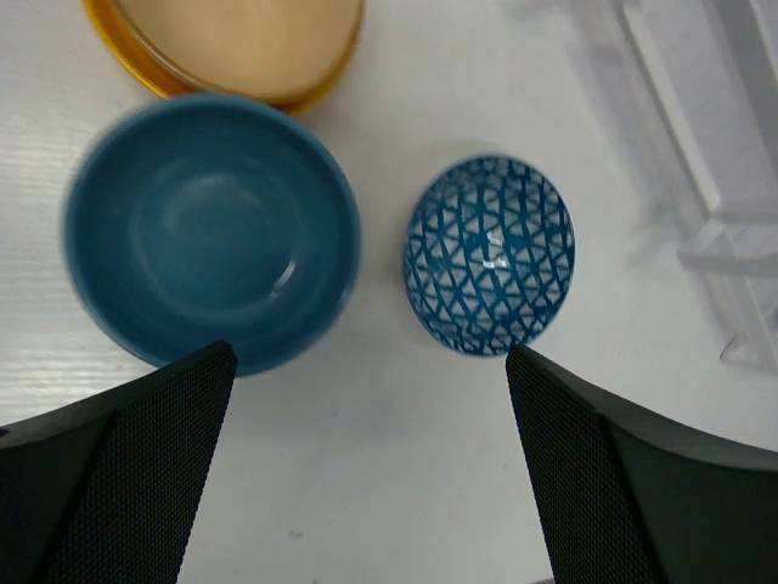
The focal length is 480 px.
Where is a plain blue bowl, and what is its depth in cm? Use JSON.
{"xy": [213, 231], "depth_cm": 22.8}
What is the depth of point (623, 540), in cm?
7.5
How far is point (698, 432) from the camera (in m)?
0.081
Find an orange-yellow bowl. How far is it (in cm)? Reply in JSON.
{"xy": [231, 43], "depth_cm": 24.4}
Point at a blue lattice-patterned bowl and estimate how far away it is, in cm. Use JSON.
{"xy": [489, 270], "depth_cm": 32.1}
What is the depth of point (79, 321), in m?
0.251
